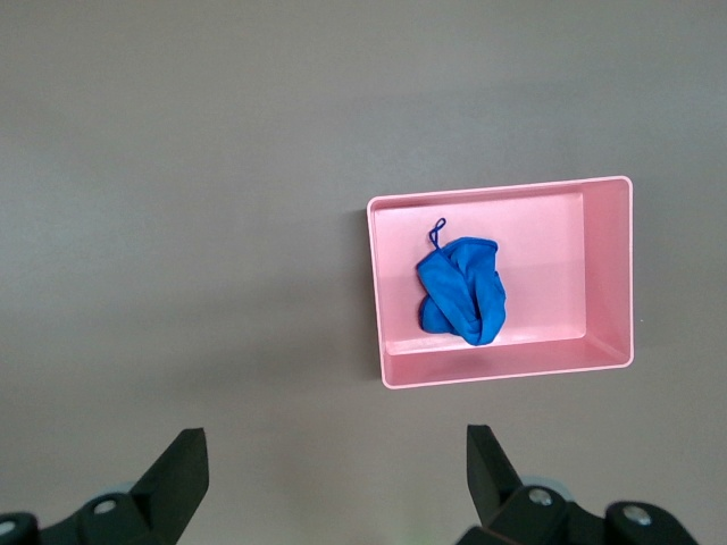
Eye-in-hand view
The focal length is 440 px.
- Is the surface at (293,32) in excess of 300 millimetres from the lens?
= yes
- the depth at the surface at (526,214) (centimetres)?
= 62.0
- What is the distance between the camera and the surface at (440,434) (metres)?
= 0.667
